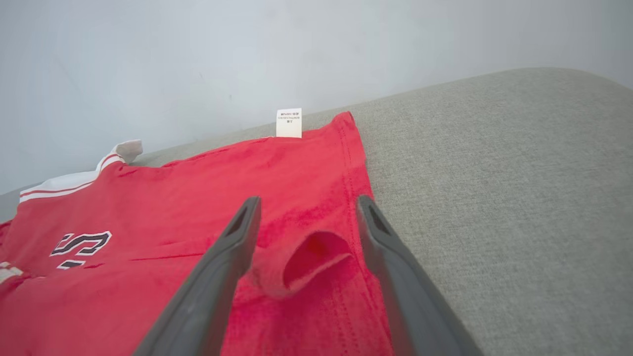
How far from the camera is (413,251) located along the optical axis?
0.142 meters

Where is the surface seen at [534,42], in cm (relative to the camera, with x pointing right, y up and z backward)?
(33.7, 23.9, -35.3)

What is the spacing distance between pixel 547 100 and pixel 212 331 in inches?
12.37

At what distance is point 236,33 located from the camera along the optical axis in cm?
36.5

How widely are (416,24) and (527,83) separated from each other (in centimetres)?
18.6

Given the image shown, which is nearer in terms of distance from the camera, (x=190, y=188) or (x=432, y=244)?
(x=432, y=244)

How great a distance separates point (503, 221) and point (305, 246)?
11.9cm

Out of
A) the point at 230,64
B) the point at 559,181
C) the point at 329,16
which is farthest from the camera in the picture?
the point at 230,64

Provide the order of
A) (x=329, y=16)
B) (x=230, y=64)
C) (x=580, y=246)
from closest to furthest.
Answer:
1. (x=580, y=246)
2. (x=329, y=16)
3. (x=230, y=64)

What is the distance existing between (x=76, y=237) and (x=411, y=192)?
303 mm

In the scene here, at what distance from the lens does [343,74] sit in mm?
401

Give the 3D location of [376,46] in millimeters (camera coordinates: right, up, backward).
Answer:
(92, 234, -371)

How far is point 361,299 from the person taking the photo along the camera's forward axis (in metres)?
0.122

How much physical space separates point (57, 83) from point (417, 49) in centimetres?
63.6

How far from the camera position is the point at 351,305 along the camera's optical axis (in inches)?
4.78

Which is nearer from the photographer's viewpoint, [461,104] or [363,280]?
[363,280]

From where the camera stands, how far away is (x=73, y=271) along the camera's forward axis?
0.610ft

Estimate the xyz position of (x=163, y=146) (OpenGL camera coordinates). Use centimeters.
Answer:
(-32.6, 10.7, -50.8)

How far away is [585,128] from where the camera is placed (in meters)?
0.180

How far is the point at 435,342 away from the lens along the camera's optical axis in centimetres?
5.5

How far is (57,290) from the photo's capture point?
170 millimetres

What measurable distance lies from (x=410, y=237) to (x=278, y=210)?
0.093 metres

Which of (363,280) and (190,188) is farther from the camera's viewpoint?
(190,188)
